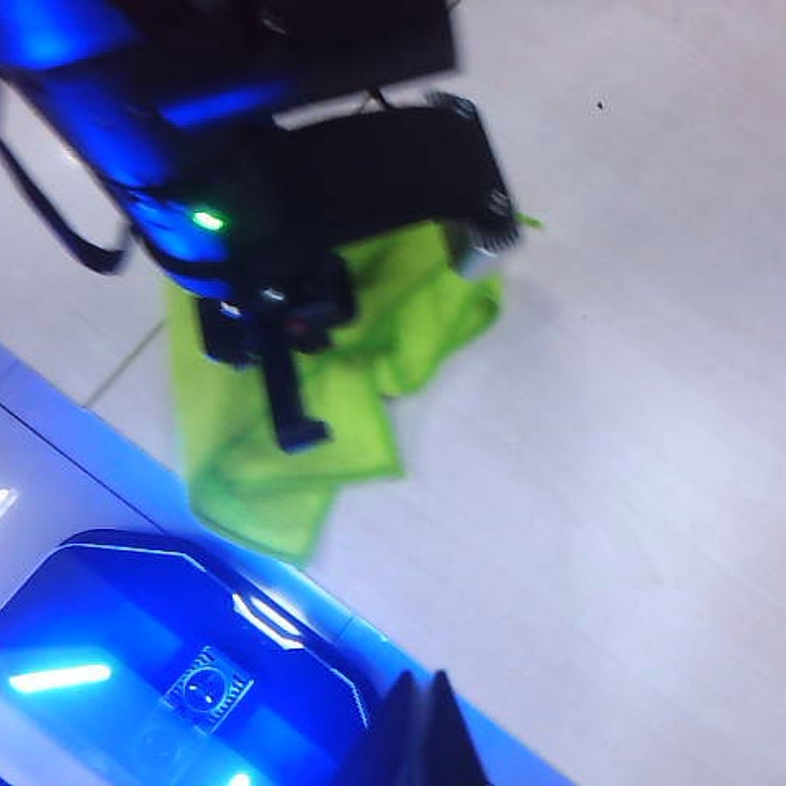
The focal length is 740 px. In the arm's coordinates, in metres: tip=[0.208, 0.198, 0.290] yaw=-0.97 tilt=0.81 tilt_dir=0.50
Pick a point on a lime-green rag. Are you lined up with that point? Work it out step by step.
Lime-green rag: at (264, 498)
Where the gripper would land if lowered vertically: (417, 607)
Offset right in the image ≈ -0.074 m
Offset up in the image ≈ 0.048 m
Image right, in the arm's axes = (cos(yaw), sin(yaw)) = (cos(-0.97), sin(-0.97)) = (0.565, -0.825)
Image up, in the arm's axes = (-sin(yaw), cos(yaw)) = (0.825, 0.565)
Move = offset right · image right + offset up · image up = -0.074 · (0.565, -0.825) + 0.048 · (0.825, 0.565) = (-0.002, 0.088) m
Target = tip + move = (0.208, 0.198) + (-0.002, 0.088) = (0.206, 0.286) m
Distance to move = √((-0.002)² + 0.088²) = 0.088 m
Lined up (within 0.02 m)? 0.088 ≥ 0.02, so no
